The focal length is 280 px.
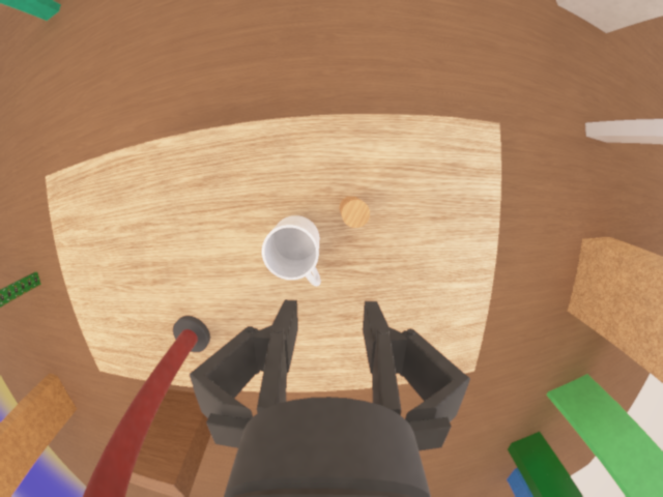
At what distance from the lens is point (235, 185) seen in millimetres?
481

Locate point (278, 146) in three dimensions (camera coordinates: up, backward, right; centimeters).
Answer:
(18.0, -46.5, -9.4)

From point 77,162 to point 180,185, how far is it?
1208mm

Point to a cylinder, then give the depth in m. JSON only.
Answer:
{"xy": [354, 211], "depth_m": 0.426}

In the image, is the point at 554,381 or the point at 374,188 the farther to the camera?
the point at 554,381

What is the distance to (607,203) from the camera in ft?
3.66

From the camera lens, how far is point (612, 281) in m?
0.93

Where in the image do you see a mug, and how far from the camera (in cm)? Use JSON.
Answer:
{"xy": [293, 250], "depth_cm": 51.2}

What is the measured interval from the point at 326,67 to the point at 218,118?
48.2 cm

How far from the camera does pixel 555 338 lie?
1347mm

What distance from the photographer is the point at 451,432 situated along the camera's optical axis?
1.52 m

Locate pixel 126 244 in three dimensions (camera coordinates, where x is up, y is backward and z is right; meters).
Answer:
(0.008, -0.503, -0.452)

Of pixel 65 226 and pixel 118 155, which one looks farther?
pixel 65 226

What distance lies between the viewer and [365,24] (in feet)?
2.93

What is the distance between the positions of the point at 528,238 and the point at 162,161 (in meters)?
1.50

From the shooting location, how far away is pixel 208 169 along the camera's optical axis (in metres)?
0.47

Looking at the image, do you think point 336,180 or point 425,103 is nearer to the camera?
point 336,180

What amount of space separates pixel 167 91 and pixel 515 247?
1.77 meters

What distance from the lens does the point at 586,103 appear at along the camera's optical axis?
956 mm
